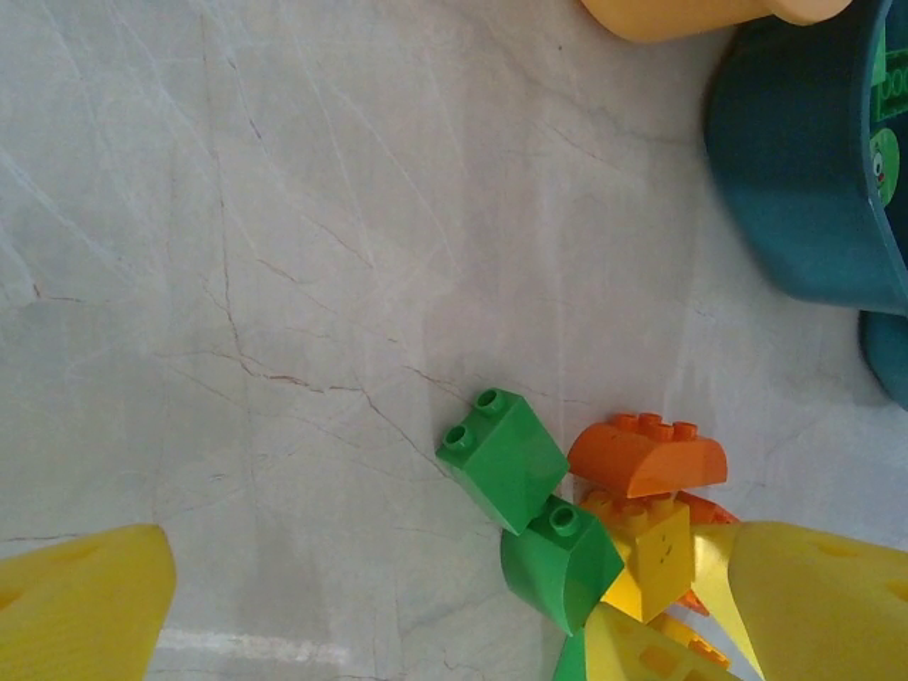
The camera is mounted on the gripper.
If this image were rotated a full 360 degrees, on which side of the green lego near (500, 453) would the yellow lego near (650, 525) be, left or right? right
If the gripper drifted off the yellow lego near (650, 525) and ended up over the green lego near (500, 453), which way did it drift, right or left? left
